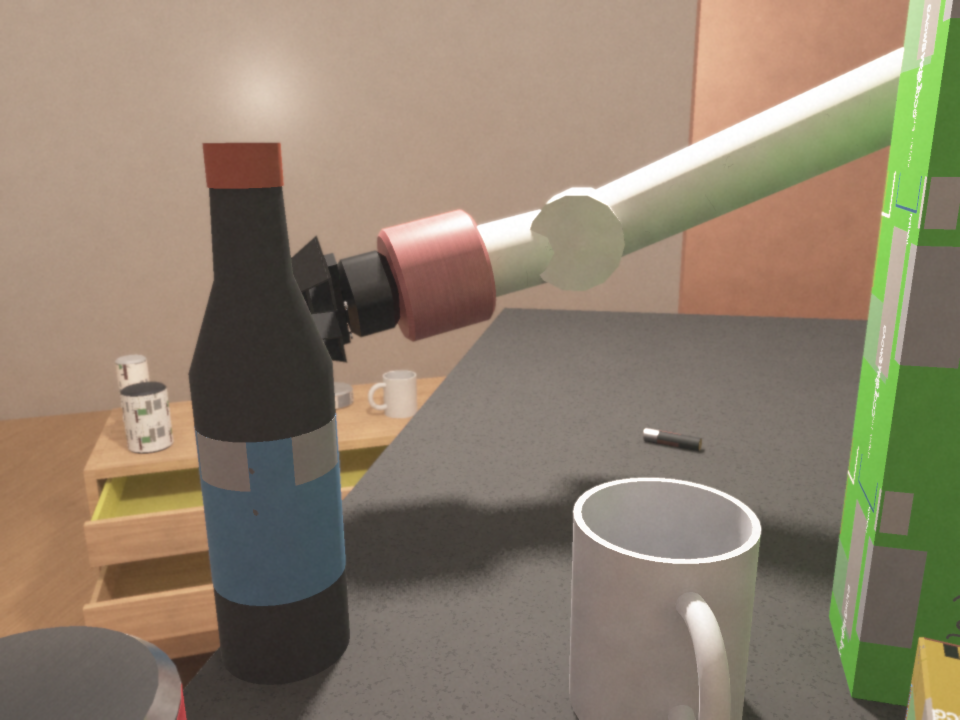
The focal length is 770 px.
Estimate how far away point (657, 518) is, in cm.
34.5
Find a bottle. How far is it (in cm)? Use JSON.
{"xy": [266, 436], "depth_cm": 31.0}
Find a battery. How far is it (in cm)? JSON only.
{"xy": [672, 439], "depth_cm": 59.6}
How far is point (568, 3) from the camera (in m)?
3.060
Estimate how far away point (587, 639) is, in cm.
30.4
